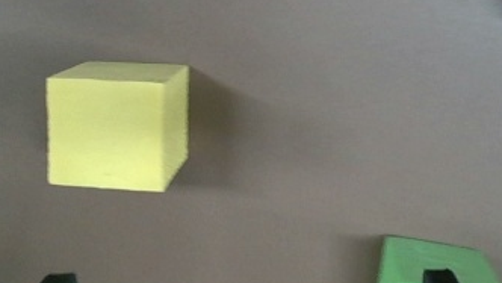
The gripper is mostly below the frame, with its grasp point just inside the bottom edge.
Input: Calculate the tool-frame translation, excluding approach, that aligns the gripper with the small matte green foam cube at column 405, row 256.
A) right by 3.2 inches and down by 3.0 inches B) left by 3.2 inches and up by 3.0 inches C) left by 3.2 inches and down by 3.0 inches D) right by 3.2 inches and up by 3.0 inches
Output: A
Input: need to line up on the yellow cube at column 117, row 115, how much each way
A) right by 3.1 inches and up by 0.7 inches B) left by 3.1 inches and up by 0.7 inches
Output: B
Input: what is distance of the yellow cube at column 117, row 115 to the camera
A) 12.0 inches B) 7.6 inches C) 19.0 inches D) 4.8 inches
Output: A
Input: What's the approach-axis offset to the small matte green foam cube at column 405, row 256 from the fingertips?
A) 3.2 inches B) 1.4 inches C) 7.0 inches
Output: C
